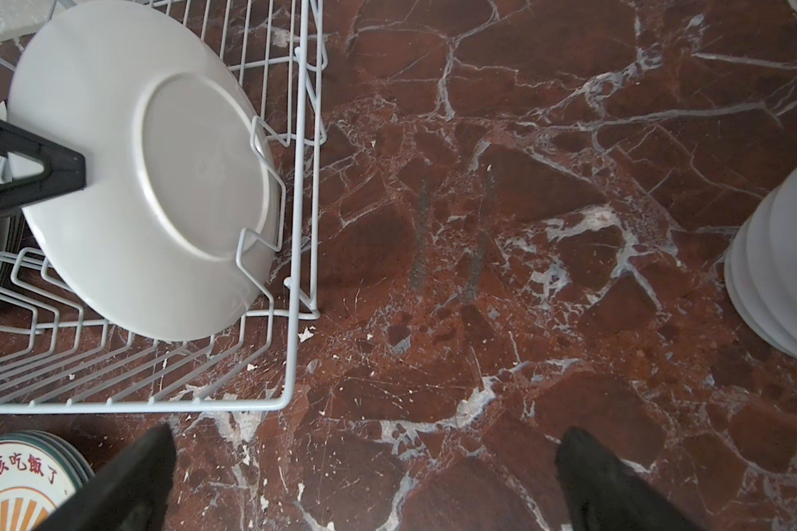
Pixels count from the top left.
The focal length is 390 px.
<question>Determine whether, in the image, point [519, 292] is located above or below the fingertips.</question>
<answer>Above</answer>
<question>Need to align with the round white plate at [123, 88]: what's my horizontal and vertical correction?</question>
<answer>12.9 cm left and 5.4 cm up</answer>
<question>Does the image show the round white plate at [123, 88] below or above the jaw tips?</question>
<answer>Above</answer>
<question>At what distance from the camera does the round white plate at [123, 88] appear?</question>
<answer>About 21.6 cm</answer>
